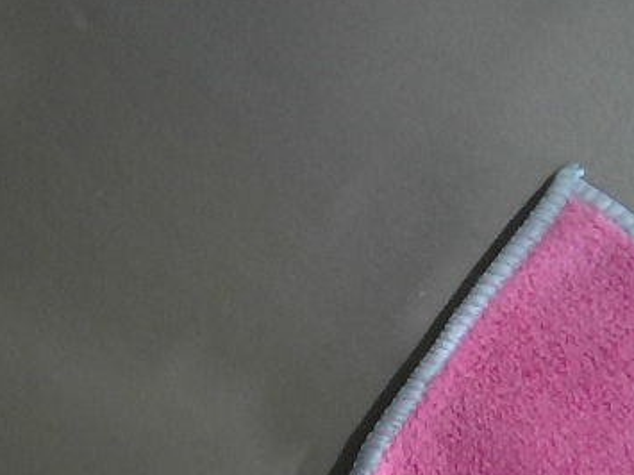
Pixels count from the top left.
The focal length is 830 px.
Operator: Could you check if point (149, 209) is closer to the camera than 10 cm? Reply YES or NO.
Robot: NO
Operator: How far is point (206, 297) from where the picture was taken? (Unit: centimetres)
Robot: 22.4 cm
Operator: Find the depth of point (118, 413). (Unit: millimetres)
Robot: 222 mm
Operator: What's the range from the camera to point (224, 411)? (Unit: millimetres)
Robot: 224 mm
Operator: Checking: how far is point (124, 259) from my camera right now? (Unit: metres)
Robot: 0.223 m
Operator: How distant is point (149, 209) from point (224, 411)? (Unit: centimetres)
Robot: 5.8 cm
